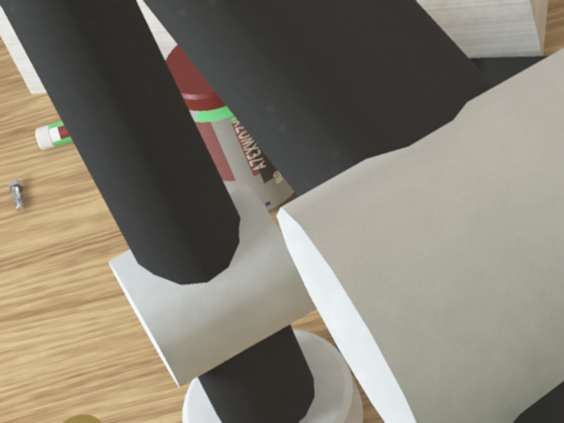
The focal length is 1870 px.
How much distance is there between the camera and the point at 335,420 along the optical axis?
108.0 cm

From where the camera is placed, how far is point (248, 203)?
100.4cm

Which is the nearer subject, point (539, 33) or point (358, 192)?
point (358, 192)

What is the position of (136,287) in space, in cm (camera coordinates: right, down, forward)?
(-7.7, 4.0, 98.6)

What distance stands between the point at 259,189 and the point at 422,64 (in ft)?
2.40

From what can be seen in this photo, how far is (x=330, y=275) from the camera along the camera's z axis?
18.04 inches

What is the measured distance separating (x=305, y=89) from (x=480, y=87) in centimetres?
4.6

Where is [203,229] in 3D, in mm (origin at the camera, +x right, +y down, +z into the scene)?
(-41, 9, 970)

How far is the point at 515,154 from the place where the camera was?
1.508ft

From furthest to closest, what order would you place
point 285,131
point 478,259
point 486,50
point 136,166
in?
point 486,50
point 136,166
point 285,131
point 478,259

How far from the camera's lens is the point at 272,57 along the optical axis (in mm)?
506

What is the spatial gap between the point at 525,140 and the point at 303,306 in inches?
21.80

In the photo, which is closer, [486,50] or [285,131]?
[285,131]

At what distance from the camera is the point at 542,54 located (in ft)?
4.17

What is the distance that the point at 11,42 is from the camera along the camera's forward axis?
1342 mm

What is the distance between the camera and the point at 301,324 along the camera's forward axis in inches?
46.33

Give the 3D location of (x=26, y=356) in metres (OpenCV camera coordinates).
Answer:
(-0.166, 0.095, 1.220)

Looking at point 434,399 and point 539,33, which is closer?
point 434,399

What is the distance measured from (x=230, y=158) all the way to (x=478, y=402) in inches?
29.47

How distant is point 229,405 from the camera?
3.485 ft

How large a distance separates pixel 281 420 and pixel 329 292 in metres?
0.60

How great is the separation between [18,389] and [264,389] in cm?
22.2

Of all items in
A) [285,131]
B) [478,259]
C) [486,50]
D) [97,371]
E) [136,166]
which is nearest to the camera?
[478,259]
